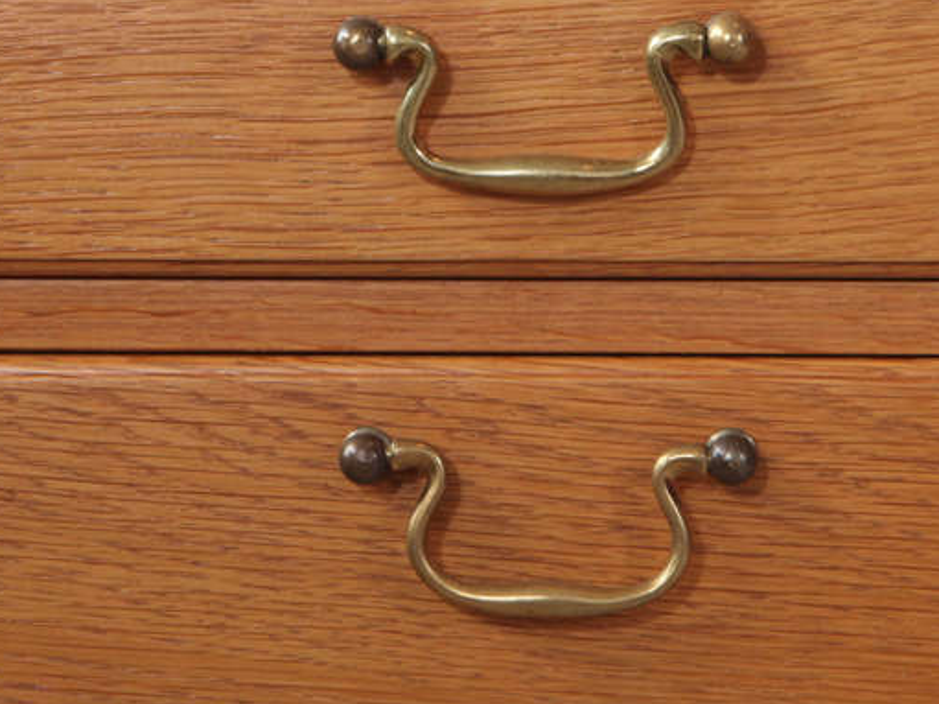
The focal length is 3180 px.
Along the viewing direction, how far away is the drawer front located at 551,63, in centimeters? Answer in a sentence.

The z-distance from the camera to the drawer front located at 551,63 is 78.1 centimeters.

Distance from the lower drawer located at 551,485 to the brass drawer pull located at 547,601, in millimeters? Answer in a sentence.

The brass drawer pull located at 547,601 and the lower drawer located at 551,485 sit about 29 millimeters from each other.

